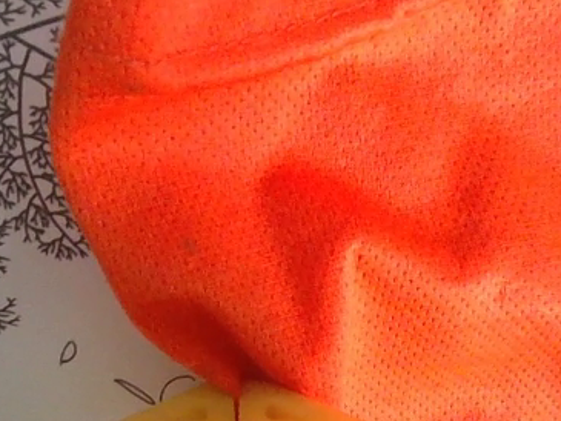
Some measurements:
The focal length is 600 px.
please estimate depth for the spot at pixel (120, 314)
0.091 meters
Estimate the real-world distance between the spot at pixel (120, 314) and the spot at pixel (517, 100).
0.069 meters
distance the spot at pixel (507, 9) and the spot at pixel (226, 28)
0.042 meters
Estimate depth: the spot at pixel (517, 100).
0.095 meters
From where this photo was taken, how far away is the spot at pixel (486, 74)?
0.093 meters
